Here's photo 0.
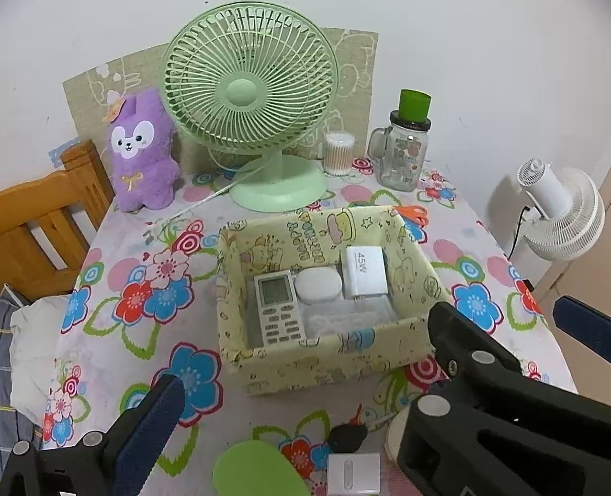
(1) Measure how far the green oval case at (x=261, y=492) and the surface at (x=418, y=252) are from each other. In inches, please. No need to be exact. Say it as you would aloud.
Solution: eleven inches
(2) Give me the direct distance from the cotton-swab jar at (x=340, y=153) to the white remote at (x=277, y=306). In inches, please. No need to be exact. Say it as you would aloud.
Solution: thirteen inches
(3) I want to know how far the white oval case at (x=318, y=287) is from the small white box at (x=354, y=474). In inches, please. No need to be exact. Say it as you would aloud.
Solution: eight inches
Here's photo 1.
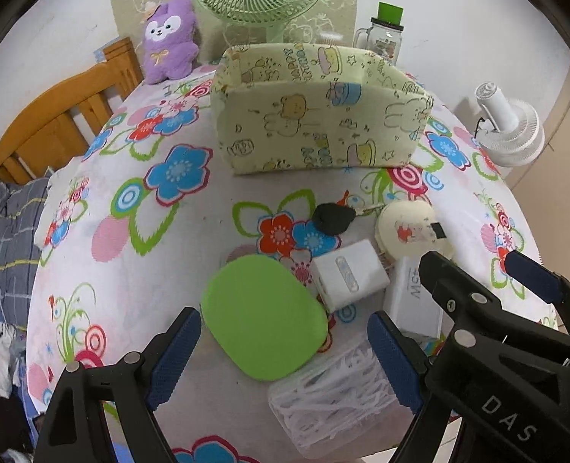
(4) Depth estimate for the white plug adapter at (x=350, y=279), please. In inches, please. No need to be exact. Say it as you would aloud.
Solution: six inches
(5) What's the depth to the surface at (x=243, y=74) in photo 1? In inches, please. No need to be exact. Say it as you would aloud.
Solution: ten inches
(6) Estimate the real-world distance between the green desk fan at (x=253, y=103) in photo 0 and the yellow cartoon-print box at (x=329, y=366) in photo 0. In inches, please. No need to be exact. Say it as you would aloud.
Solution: eleven inches
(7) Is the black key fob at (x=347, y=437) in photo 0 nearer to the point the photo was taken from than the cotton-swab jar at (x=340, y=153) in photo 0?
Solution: yes
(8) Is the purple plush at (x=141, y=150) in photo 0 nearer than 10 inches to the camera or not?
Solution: no
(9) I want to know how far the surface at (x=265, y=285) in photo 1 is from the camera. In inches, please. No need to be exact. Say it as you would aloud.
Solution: seven inches
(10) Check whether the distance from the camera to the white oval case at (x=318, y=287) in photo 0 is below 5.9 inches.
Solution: no
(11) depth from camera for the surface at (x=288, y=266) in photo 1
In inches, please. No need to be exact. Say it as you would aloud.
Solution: seven inches
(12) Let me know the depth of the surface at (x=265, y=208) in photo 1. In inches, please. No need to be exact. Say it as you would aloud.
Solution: eight inches
